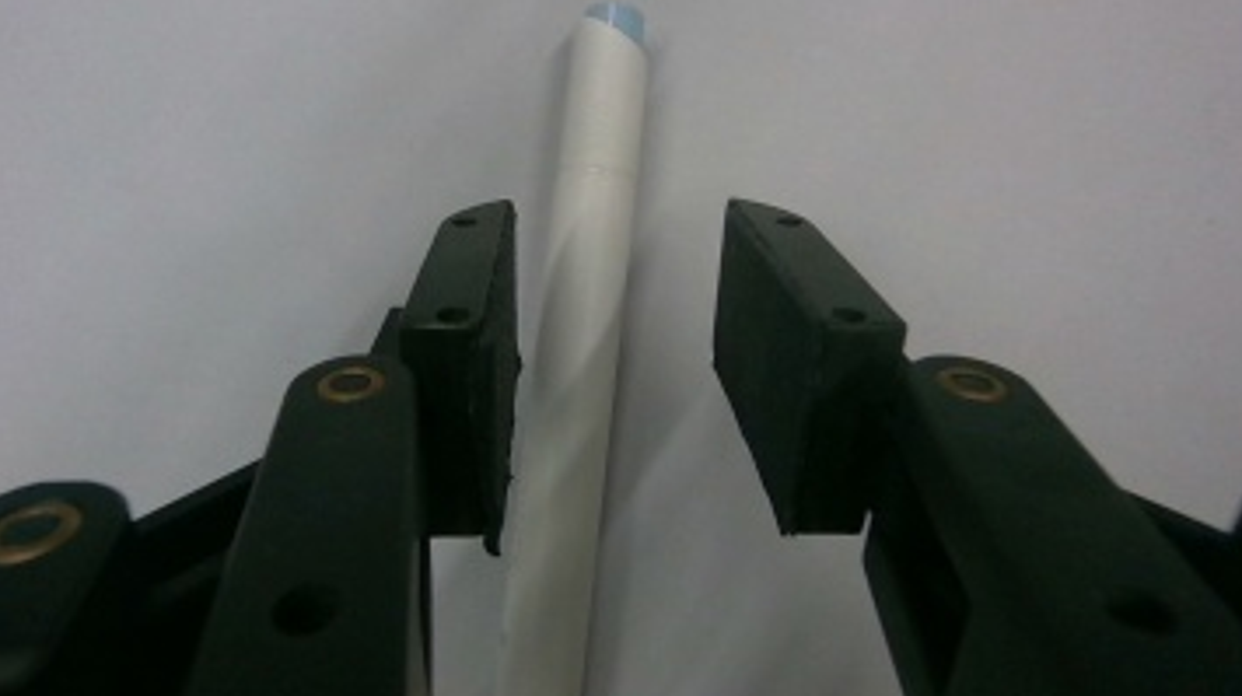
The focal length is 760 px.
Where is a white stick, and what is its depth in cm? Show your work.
Position in the image: (568, 414)
Endpoints: (537, 359), (613, 367)
Size in pixels = √((613 − 537)² + (367 − 359)²) = 76 px
Actual size ≈ 1.1 cm
Depth = focal length × actual size / size in pixels = 760 × 1.1 / 76 = 11.0 cm
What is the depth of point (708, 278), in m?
0.12
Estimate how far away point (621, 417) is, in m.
0.12
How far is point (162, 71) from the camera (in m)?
0.13
